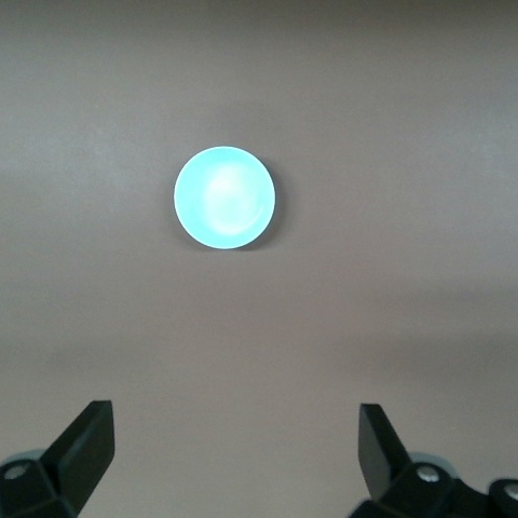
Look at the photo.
Query: Planning a pinch grasp on the blue bowl: how wide is it, in centimeters? Tell me briefly.
Result: About 12.3 centimeters, judging by the image.
